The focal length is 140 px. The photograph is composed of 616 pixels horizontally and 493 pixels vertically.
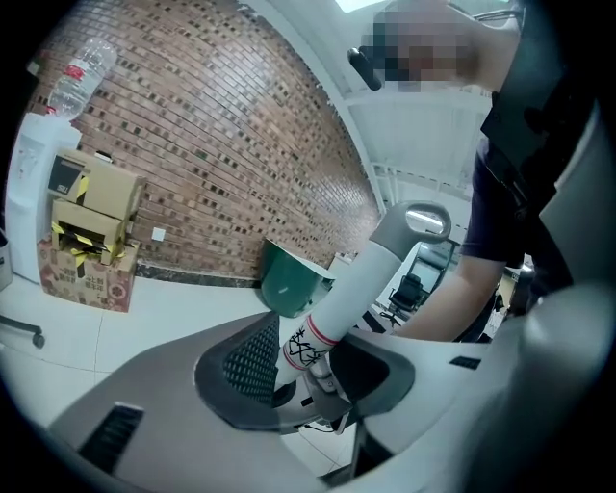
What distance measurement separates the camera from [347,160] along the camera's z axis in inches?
79.71

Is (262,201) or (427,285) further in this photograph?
(427,285)

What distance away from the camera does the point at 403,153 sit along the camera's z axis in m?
2.03

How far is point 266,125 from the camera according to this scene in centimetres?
103.7

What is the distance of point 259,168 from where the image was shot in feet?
3.97

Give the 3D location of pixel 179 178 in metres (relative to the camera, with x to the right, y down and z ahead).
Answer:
(-0.884, -0.472, 0.802)

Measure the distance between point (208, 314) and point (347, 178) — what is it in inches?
101.42

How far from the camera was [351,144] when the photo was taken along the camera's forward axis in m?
1.92

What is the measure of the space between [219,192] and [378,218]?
183.06 inches

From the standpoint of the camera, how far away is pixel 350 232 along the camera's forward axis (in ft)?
10.48

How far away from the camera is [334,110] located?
1.40 meters

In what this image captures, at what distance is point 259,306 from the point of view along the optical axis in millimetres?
1502

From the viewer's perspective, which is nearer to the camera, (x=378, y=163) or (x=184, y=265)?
(x=184, y=265)

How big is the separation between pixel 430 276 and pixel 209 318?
5275 millimetres

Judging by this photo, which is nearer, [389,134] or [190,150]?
[190,150]

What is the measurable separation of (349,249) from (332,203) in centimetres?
180.4

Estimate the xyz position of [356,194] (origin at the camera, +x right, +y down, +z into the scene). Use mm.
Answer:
(1037, -974, 2631)

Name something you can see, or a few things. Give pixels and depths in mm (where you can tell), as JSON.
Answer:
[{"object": "green bin", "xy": [295, 283], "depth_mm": 1337}, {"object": "white handle", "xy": [347, 289]}]
